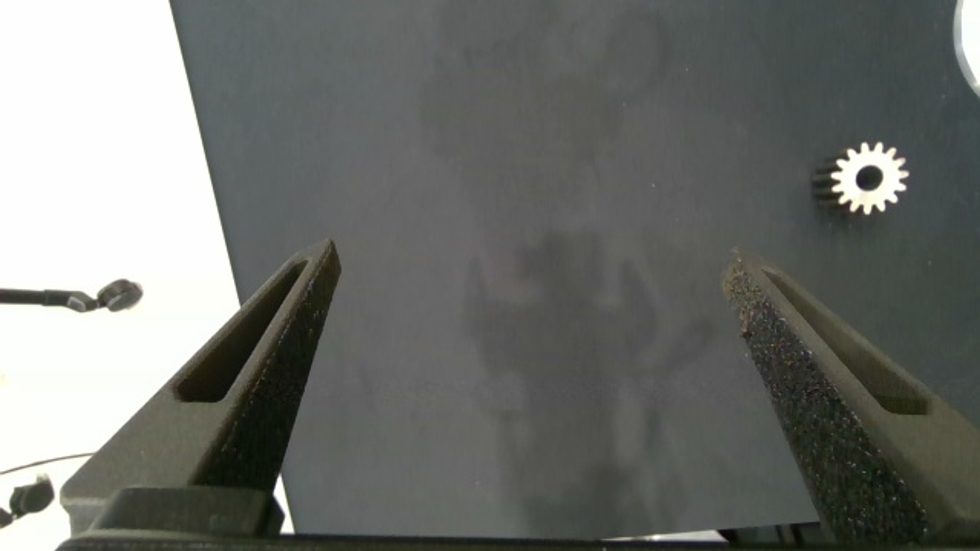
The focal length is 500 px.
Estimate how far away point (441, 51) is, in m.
0.341
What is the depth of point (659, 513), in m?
0.361
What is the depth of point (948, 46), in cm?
30.2
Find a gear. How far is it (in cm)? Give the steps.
Pixel: (859, 181)
Opposite edges: (860, 144), (860, 208)
Span in the image = 208 - 144 = 64 px
Actual span ≈ 3.9 cm
Distance = focal length · actual span / span in the image = 500 · 3.9 / 64 = 30.5 cm
